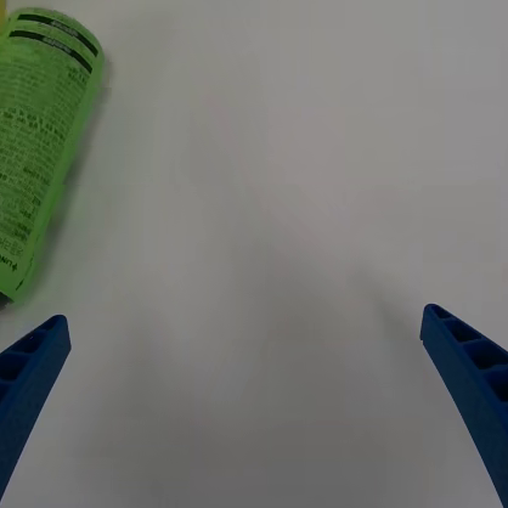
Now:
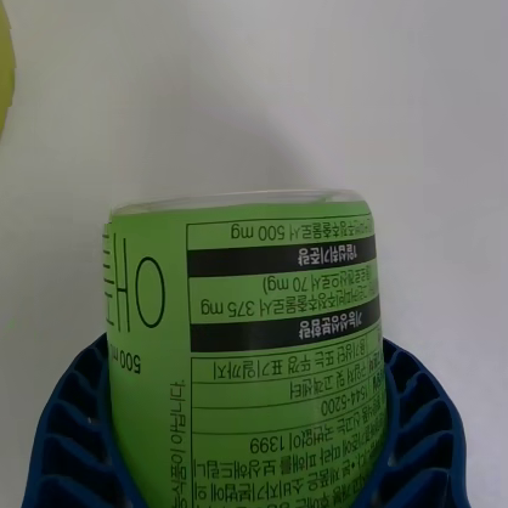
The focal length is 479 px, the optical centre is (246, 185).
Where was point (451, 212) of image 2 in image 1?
[191, 94]
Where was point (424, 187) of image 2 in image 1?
[181, 83]
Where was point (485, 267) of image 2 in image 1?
[202, 120]
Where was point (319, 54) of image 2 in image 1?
[147, 25]
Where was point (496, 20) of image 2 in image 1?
[242, 11]
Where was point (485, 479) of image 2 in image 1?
[169, 230]
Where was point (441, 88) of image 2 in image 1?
[204, 39]
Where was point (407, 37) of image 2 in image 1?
[194, 18]
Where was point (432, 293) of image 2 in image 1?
[169, 132]
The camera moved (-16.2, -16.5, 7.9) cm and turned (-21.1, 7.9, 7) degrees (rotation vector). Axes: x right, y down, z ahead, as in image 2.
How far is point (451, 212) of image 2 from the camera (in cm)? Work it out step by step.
Same point in image 1: (191, 94)
Lens distortion: small
With the camera's turn undone = (191, 94) rotated by (21.1, -7.9, -7) degrees = (83, -105)
Disparity in x = 83 - 451 = -368 px
Pixels from centre = 83 - 246 = -163 px
Depth = (focal length · move right - pixels from centre · move ahead) / disparity = (479 · (-16.2) - (-163) · 7.9) / (-368) = (-7759.8 - (-1287.7)) / (-368) = -6472.1 / (-368) = 17.6 cm
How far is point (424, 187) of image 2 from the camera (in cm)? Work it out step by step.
Same point in image 1: (181, 83)
Lens distortion: small
With the camera's turn undone = (181, 83) rotated by (21.1, -7.9, -7) degrees = (67, -119)
Disparity in x = 67 - 424 = -357 px
Pixels from centre = 67 - 246 = -179 px
Depth = (focal length · move right - pixels from centre · move ahead) / disparity = (479 · (-16.2) - (-179) · 7.9) / (-357) = (-7759.8 - (-1414.1)) / (-357) = -6345.7 / (-357) = 17.8 cm
